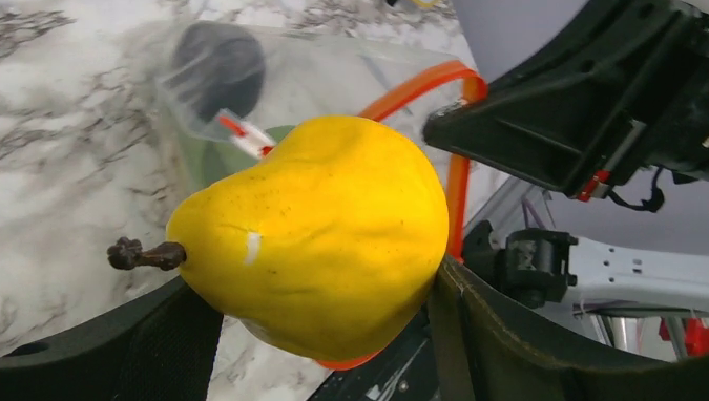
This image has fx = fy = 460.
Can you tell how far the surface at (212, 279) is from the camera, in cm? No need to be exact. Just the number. 9
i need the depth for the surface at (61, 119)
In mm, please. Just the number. 323
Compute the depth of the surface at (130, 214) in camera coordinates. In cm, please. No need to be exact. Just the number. 35
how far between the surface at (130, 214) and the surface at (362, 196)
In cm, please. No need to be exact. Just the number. 29
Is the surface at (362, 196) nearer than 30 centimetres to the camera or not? Yep.
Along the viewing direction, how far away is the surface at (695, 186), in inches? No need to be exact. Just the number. 27
